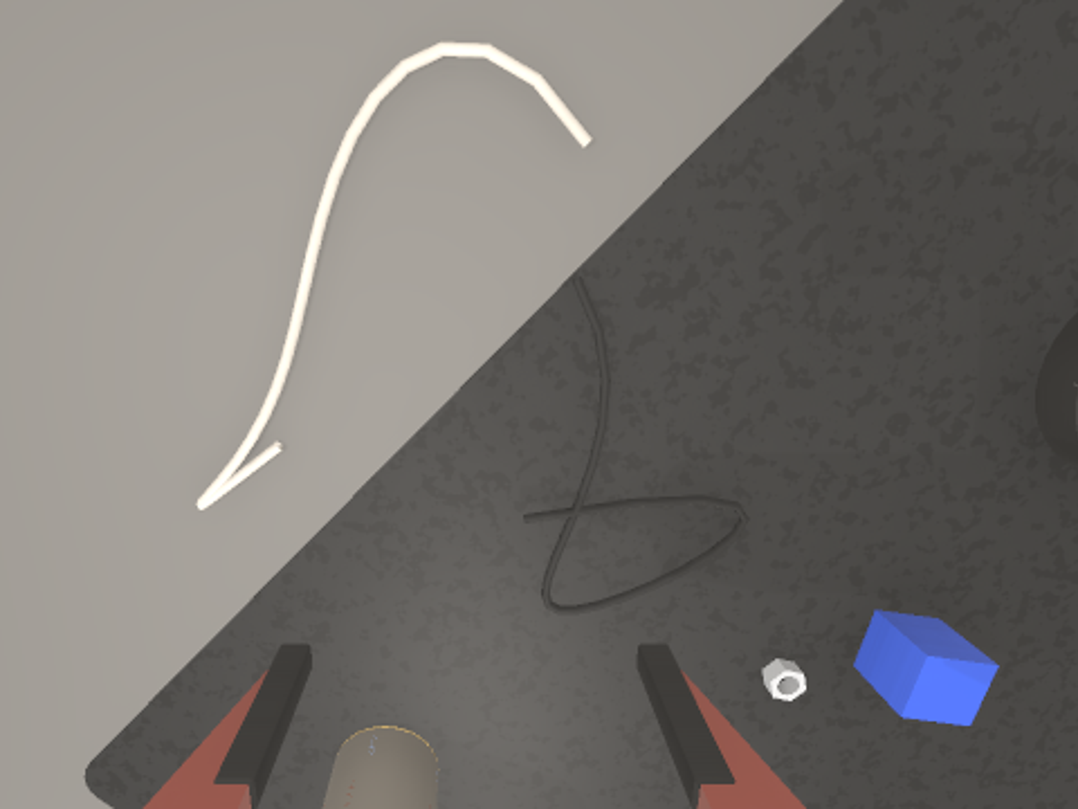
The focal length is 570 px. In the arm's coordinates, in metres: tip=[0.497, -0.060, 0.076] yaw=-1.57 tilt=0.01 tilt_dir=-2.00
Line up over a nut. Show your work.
Nut: at (787, 686)
Going straight down, the gripper lands at: (472, 471)
Offset right in the picture ~ 0.153 m
Offset up in the picture ~ -0.113 m
Picture right, in the arm's axes = (cos(yaw), sin(yaw)) = (cos(-1.57), sin(-1.57)) = (0.001, -1.000)
Picture up, in the arm's axes = (-sin(yaw), cos(yaw)) = (1.000, 0.001)
Move = offset right * picture right + offset up * picture up = 0.153 * (0.001, -1.000) + (-0.113) * (1.000, 0.001) = (-0.113, -0.153) m
New position = tip + move = (0.497, -0.060) + (-0.113, -0.153) = (0.384, -0.213) m
Length of the move = sqrt((-0.113)**2 + (-0.153)**2) = 0.190 m
Already lined up (within 0.02 m)? 0.190 >= 0.02, so no
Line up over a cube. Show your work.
Cube: at (924, 668)
Going straight down, the gripper lands at: (472, 471)
Offset right in the picture ~ 0.192 m
Offset up in the picture ~ -0.079 m
Picture right, in the arm's axes = (cos(yaw), sin(yaw)) = (cos(-1.57), sin(-1.57)) = (0.001, -1.000)
Picture up, in the arm's axes = (-sin(yaw), cos(yaw)) = (1.000, 0.001)
Move = offset right * picture right + offset up * picture up = 0.192 * (0.001, -1.000) + (-0.079) * (1.000, 0.001) = (-0.079, -0.192) m
New position = tip + move = (0.497, -0.060) + (-0.079, -0.192) = (0.418, -0.252) m
Length of the move = sqrt((-0.079)**2 + (-0.192)**2) = 0.208 m
Already lined up (within 0.02 m)? 0.208 >= 0.02, so no
